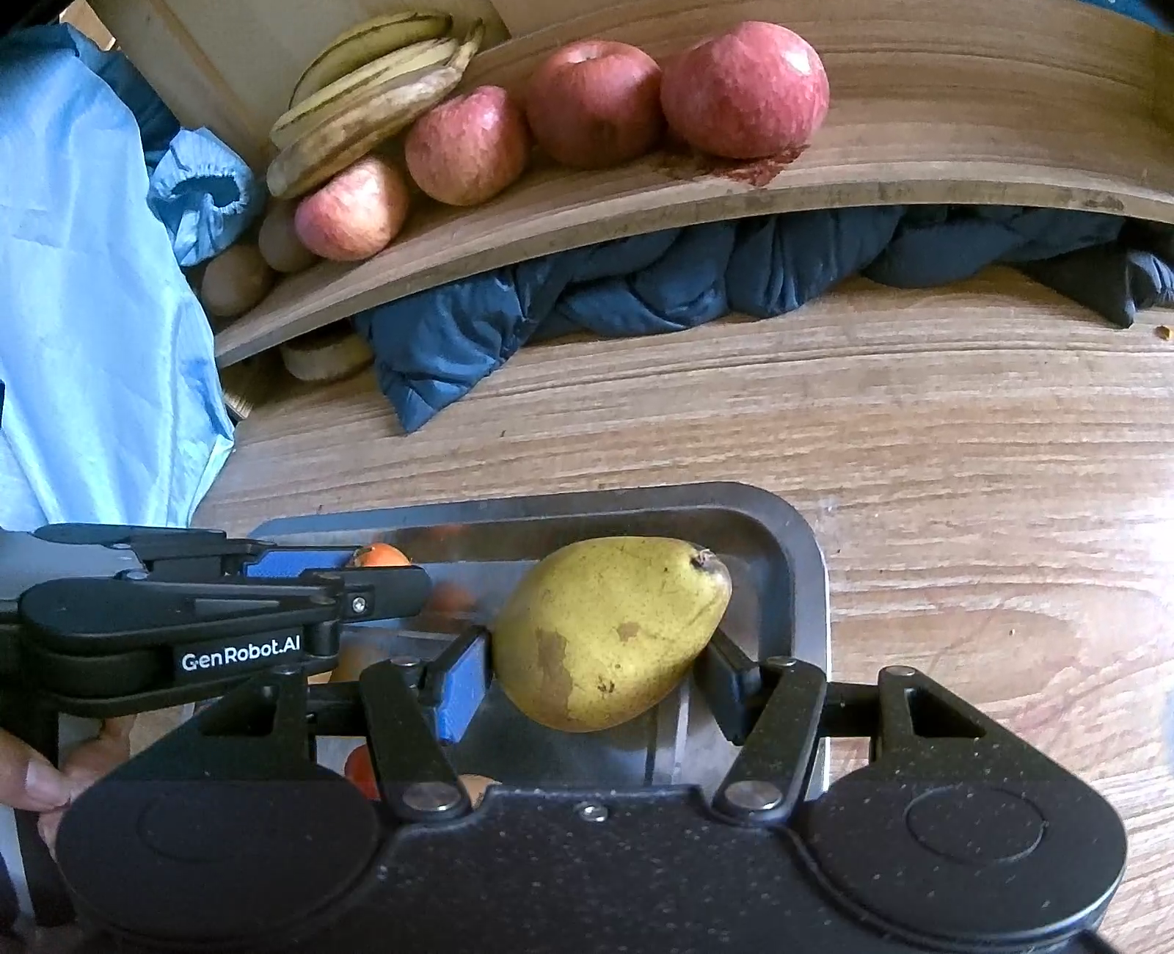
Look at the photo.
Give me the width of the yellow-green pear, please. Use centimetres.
4.5
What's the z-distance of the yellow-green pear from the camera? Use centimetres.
11.8
